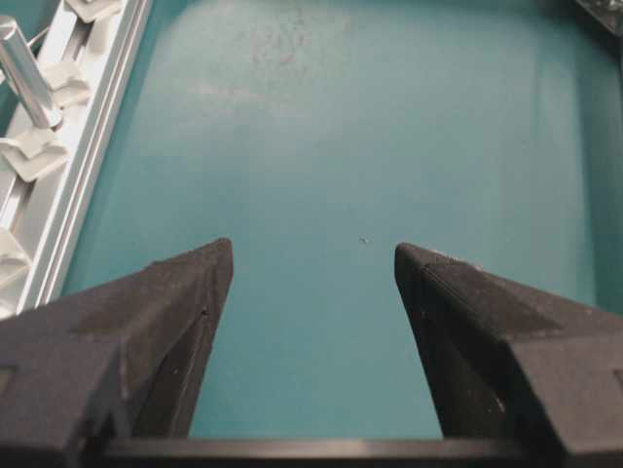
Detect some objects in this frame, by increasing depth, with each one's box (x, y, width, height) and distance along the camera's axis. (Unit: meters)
1. silver metal rod: [0, 16, 62, 113], 0.214 m
2. white plastic clip: [0, 127, 67, 55], 0.236 m
3. silver metal rail: [0, 0, 152, 318], 0.238 m
4. white plastic clip: [42, 59, 49, 49], 0.252 m

